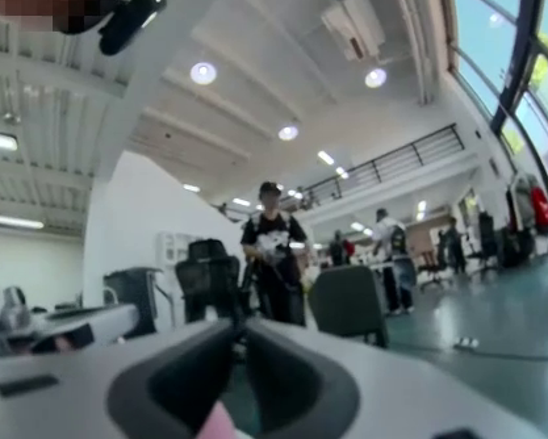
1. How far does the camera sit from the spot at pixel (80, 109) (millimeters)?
~1333 millimeters
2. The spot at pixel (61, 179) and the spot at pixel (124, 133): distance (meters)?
~1.776 meters
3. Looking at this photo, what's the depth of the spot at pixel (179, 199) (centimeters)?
~423.6 centimeters
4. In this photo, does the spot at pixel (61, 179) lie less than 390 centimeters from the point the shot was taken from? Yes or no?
Yes
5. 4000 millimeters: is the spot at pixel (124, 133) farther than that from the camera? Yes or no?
No
